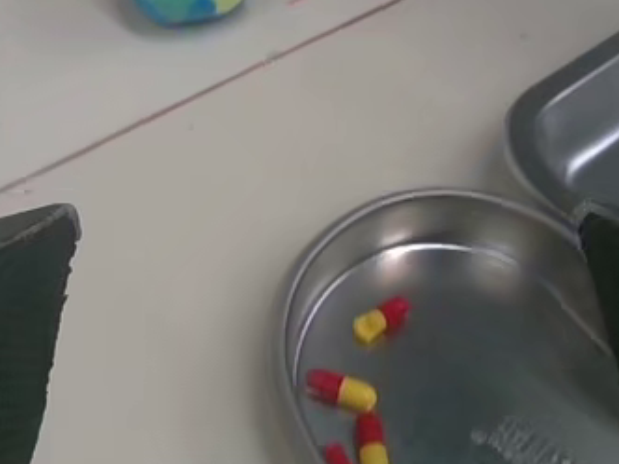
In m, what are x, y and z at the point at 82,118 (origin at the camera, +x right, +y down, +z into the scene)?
(-0.095, -0.047, 0.302)

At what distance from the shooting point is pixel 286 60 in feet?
1.078

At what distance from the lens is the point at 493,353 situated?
22.9 centimetres

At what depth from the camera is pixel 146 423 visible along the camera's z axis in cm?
20.8

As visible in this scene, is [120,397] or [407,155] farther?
[407,155]

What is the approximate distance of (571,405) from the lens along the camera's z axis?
0.714 ft

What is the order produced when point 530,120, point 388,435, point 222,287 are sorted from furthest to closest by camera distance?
point 530,120
point 222,287
point 388,435

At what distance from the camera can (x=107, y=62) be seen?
0.329 metres

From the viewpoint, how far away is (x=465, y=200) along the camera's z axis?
24.7cm

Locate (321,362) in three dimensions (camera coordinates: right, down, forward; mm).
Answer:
(3, 38, 223)

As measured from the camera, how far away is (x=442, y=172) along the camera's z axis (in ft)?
0.905

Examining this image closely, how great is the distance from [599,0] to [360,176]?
0.174m

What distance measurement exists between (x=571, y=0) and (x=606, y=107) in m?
0.088

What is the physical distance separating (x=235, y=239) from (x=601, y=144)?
14.8 cm

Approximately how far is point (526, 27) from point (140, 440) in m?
0.255

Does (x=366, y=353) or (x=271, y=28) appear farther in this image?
(x=271, y=28)

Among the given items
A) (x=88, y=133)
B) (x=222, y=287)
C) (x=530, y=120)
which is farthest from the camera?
(x=88, y=133)

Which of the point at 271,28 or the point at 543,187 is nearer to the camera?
the point at 543,187

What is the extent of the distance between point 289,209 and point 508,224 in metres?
0.074

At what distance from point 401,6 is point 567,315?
18.7cm

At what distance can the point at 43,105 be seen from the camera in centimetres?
30.8

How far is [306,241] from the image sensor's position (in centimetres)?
25.4

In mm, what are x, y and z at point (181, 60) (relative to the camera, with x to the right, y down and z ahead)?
(-58, -78, 330)
